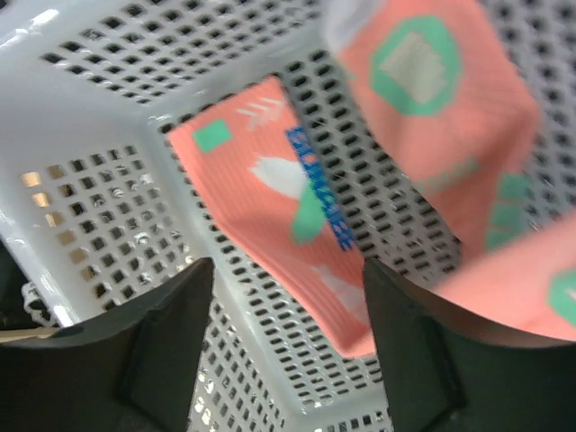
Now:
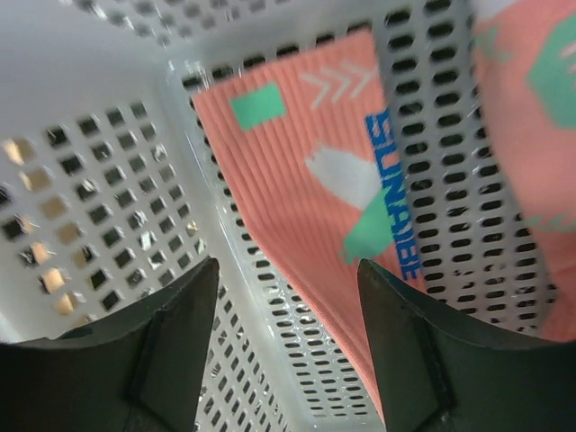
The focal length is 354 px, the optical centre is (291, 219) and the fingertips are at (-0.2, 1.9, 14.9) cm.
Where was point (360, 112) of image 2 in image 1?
[281, 129]
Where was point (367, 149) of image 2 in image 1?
[291, 153]
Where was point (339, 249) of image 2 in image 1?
[287, 232]
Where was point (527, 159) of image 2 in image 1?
[397, 142]
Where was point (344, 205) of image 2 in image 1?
[285, 198]
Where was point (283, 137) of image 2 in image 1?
[233, 154]
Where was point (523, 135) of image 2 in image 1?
[387, 125]
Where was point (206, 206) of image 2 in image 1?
[186, 217]
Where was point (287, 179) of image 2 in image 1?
[241, 184]
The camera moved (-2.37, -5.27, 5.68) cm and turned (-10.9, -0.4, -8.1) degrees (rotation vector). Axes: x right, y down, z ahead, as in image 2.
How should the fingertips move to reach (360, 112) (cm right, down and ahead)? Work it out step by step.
In image 1: (281, 129)
Lens distortion: small
Without the rotation = (281, 129) rotated by (10.9, 0.4, 8.1) degrees = (302, 53)
Disparity in y = 53 - 112 = -59 px
Pixels from centre = 53 - 219 = -166 px
Depth = (focal length * move down - pixels from centre * move ahead) / disparity = (354 * (-5.27) - (-166) * 5.68) / (-59) = (-1865.58 - (-942.88)) / (-59) = -922.7 / (-59) = 15.6 cm
Right of the camera = (x - centre x) * depth / focal length = (360 - 291) * 15.6 / 354 = 3.0 cm
Down from the camera = (y - centre y) * depth / focal length = (112 - 219) * 15.6 / 354 = -4.7 cm
From the fingertips = (right, down, depth) - fingertips = (3.0, -4.7, 15.6) - (-0.2, 1.9, 14.9) = (3.2, -6.6, 0.7) cm
Is that point where the fingertips would close? no
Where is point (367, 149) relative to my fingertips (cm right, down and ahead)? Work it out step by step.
In image 1: (291, 153)
Lens distortion: small
Without the rotation = (291, 153) rotated by (10.9, 0.4, 8.1) degrees = (308, 81)
Disparity in y = 81 - 149 = -68 px
Pixels from centre = 81 - 219 = -138 px
Depth = (focal length * move down - pixels from centre * move ahead) / disparity = (354 * (-5.27) - (-138) * 5.68) / (-68) = (-1865.58 - (-783.84)) / (-68) = -1081.74 / (-68) = 15.9 cm
Right of the camera = (x - centre x) * depth / focal length = (367 - 291) * 15.9 / 354 = 3.4 cm
Down from the camera = (y - centre y) * depth / focal length = (149 - 219) * 15.9 / 354 = -3.1 cm
From the fingertips = (right, down, depth) - fingertips = (3.4, -3.1, 15.9) - (-0.2, 1.9, 14.9) = (3.6, -5.0, 1.0) cm
Is that point where the fingertips would close? no
